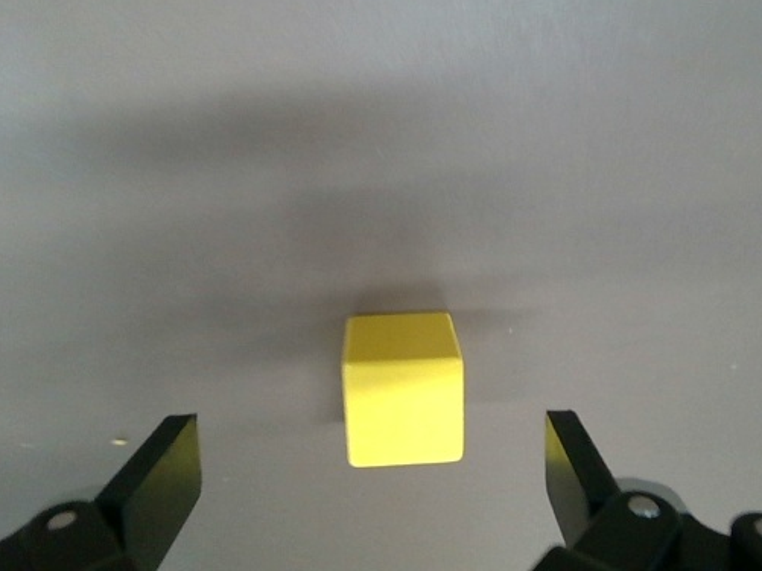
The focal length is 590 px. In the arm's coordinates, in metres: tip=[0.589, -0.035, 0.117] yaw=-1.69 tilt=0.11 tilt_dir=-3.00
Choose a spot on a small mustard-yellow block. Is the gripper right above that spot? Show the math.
Small mustard-yellow block: at (402, 358)
Going straight down, the gripper lands at: (378, 280)
Offset right in the image ~ 0.010 m
Offset up in the image ~ -0.021 m
Image right, in the arm's axes = (cos(yaw), sin(yaw)) = (cos(-1.69), sin(-1.69)) = (-0.119, -0.993)
Image up, in the arm's axes = (-sin(yaw), cos(yaw)) = (0.993, -0.119)
Move = offset right * image right + offset up * image up = 0.010 * (-0.119, -0.993) + (-0.021) * (0.993, -0.119) = (-0.022, -0.007) m
Target = tip + move = (0.589, -0.035) + (-0.022, -0.007) = (0.567, -0.042) m
Length of the move = sqrt((-0.022)**2 + (-0.007)**2) = 0.023 m
Lined up (within 0.02 m)? 0.023 >= 0.02, so no
